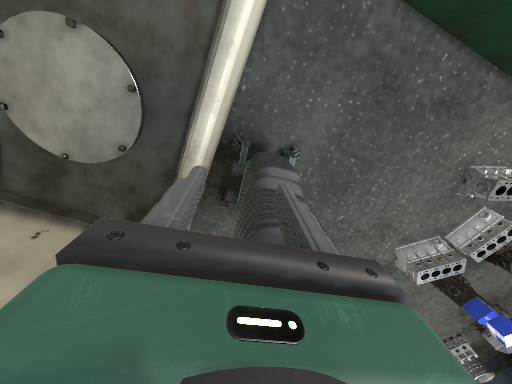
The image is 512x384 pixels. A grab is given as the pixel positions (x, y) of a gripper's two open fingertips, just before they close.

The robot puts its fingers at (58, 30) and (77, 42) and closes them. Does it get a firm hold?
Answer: No

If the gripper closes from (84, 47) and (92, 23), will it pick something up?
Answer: No

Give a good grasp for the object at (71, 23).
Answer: [[62, 16], [82, 32]]

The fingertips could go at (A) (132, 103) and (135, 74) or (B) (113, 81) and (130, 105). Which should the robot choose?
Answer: A

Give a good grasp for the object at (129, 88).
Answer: [[130, 78], [132, 98]]

